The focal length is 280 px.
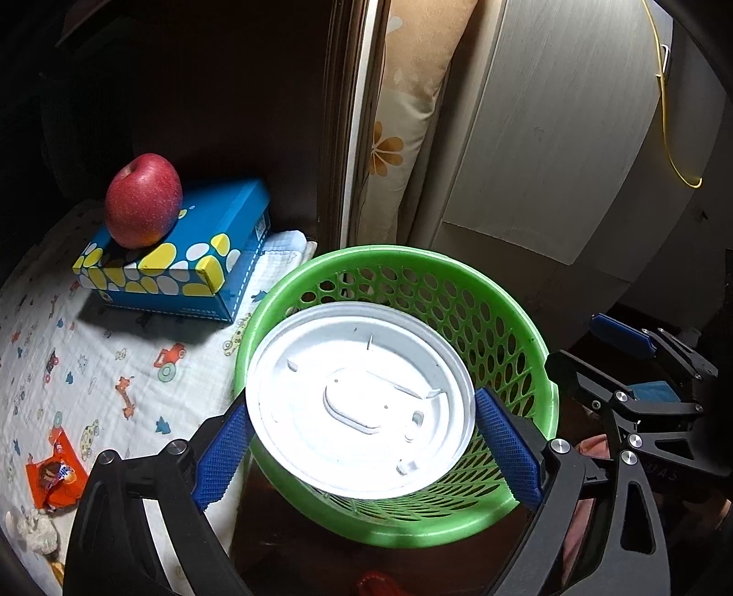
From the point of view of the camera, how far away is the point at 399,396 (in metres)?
0.122

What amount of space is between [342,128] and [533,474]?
1.101ft

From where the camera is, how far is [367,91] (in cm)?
45.5

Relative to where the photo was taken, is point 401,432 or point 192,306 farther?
point 192,306

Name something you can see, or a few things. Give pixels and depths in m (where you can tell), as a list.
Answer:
- red apple (143, 201): 0.170 m
- green basket (518, 321): 0.252 m
- crumpled white wad (39, 532)
- orange wrapper (55, 477)
- printed cloth (92, 367)
- blue tissue box (193, 257): 0.200 m

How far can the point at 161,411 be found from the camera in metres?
0.198

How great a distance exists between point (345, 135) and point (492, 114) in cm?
28.6

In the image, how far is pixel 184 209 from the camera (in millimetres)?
244

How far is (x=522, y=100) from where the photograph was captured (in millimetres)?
322

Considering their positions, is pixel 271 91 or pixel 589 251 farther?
pixel 589 251

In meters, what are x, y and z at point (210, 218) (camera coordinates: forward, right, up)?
(0.231, -0.149, 0.090)

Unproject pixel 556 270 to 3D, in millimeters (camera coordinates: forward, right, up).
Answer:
(608, 495, 108)

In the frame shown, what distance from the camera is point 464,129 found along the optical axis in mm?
416

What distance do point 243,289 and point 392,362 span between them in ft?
0.710

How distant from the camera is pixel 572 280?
2.046 feet

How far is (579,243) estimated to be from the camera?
50.1 centimetres

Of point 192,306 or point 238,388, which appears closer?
point 238,388

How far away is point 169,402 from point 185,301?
0.321 feet
